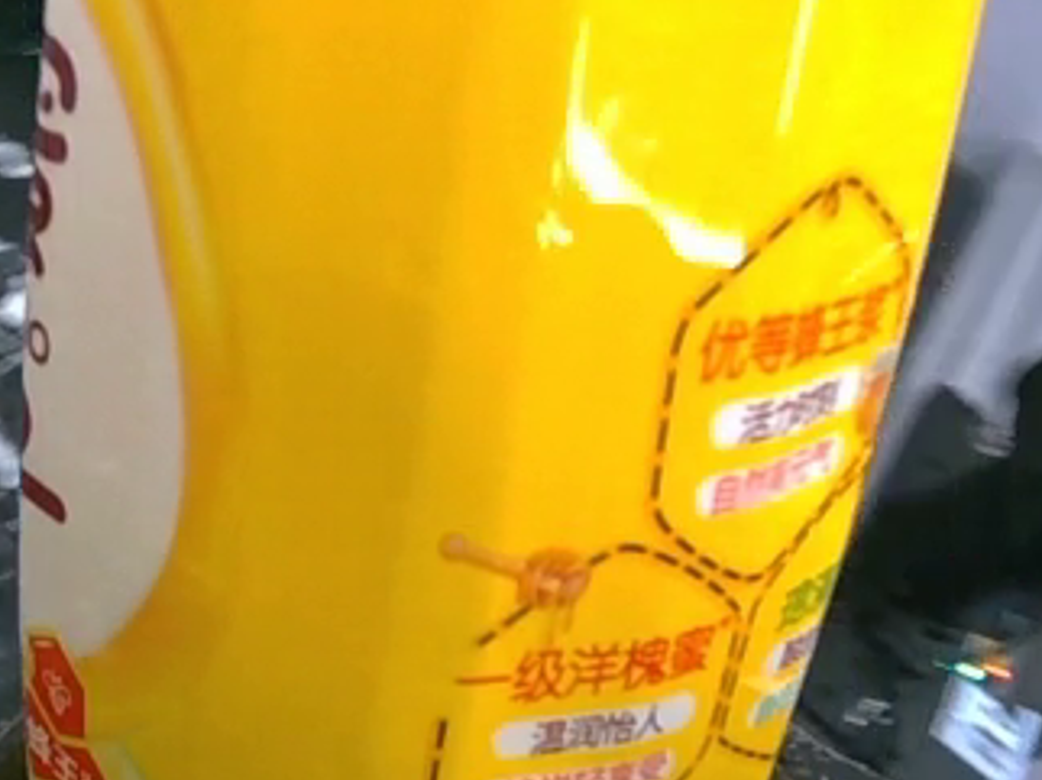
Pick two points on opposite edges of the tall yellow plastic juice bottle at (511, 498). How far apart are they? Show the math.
Real size: about 5.2 cm
Edges: (27, 470), (848, 518)
Size in the image = sqrt((848 - 27)^2 + (518 - 470)^2) = 822 px
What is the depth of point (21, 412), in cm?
42.5
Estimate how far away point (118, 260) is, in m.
0.07
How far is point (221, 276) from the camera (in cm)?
6.8
